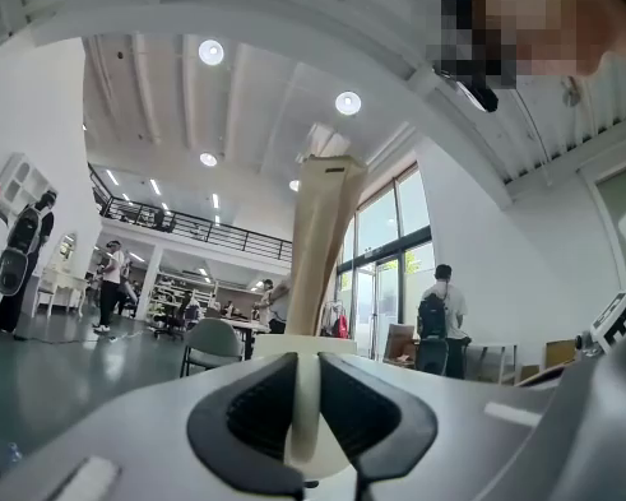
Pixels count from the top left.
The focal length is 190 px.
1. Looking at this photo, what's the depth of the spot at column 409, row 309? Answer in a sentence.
I'd estimate 3.30 m.
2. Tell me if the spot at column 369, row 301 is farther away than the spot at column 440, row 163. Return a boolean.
True
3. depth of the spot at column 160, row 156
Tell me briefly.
5.52 m or so.
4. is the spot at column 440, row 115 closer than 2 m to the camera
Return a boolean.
True
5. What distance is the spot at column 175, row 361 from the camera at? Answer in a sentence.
The camera is 2.06 m from the spot at column 175, row 361.
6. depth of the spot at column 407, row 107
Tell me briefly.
Somewhere near 1.16 m.
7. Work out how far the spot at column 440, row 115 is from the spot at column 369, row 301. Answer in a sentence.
The distance is about 4.17 m.
